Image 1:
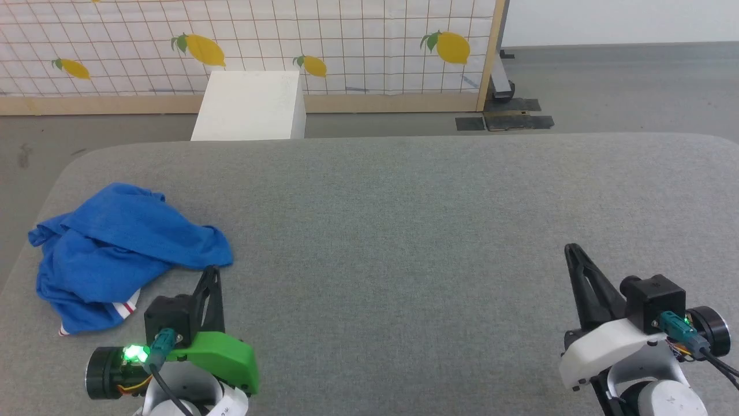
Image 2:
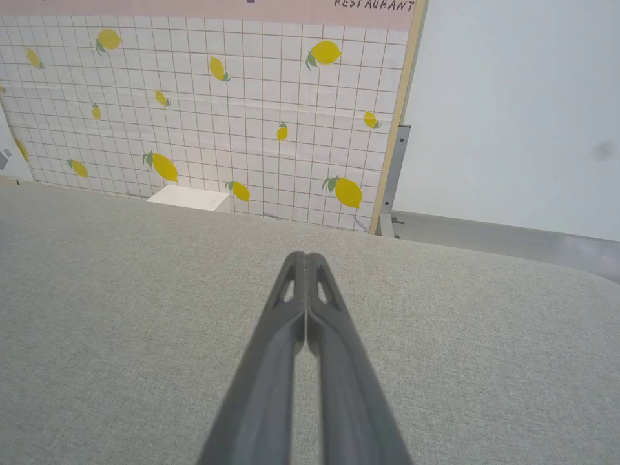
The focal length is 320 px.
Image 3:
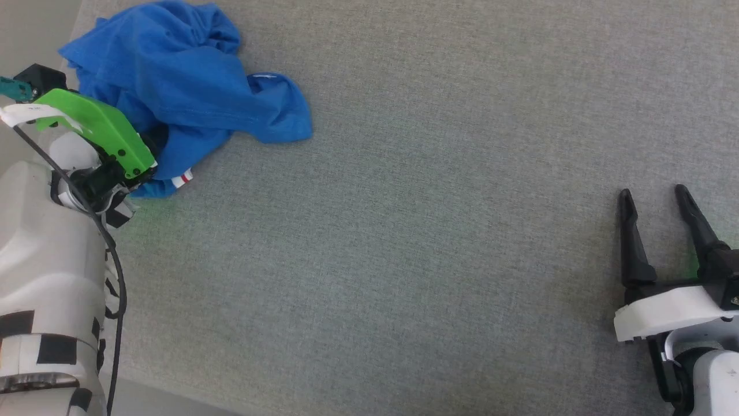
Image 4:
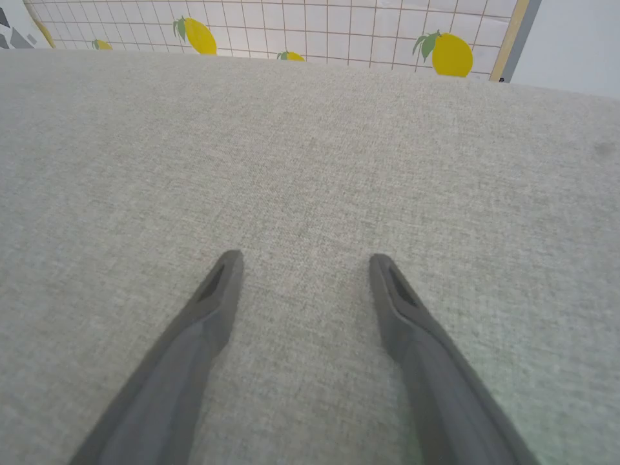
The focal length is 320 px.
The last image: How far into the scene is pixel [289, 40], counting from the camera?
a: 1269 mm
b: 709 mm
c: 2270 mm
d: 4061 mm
b
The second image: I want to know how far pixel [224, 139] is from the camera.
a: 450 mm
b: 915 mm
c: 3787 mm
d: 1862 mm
b
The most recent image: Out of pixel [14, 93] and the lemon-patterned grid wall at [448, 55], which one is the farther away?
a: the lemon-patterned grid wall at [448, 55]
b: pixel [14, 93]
a
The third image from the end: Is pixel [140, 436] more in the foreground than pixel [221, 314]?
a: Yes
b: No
a
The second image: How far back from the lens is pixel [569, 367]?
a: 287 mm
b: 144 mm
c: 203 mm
a
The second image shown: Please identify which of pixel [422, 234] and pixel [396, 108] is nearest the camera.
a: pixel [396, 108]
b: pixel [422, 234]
a
